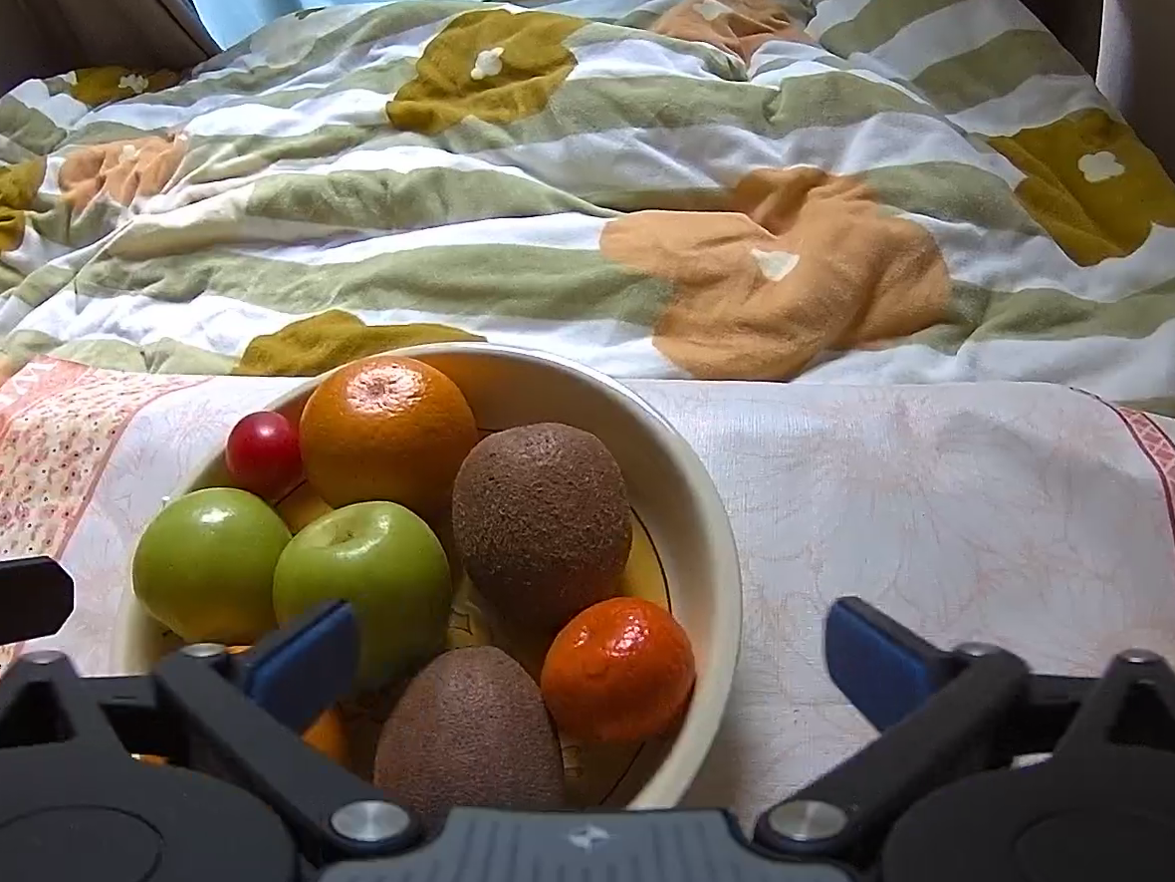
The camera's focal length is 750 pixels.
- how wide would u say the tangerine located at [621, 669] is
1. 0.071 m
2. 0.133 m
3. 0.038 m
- 3.
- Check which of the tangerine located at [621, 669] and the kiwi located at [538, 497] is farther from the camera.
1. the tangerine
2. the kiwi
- 2.
